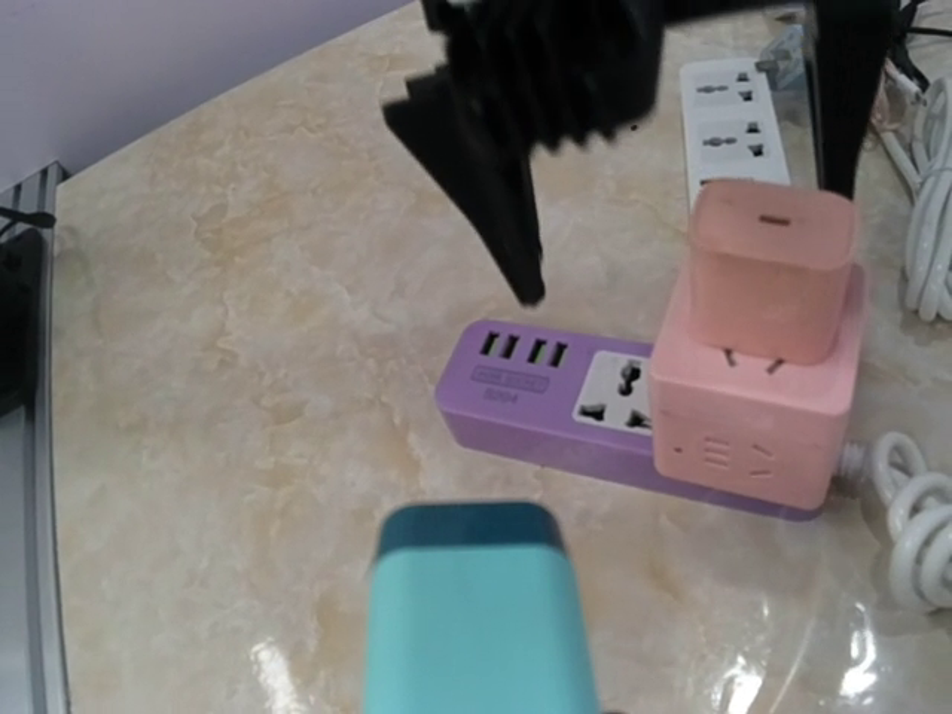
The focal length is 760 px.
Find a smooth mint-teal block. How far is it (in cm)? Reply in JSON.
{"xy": [478, 625], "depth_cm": 8.4}
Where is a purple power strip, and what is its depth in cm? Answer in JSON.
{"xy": [513, 378], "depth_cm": 30.7}
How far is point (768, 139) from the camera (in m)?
0.359
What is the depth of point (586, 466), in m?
0.298
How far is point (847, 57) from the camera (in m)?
0.167
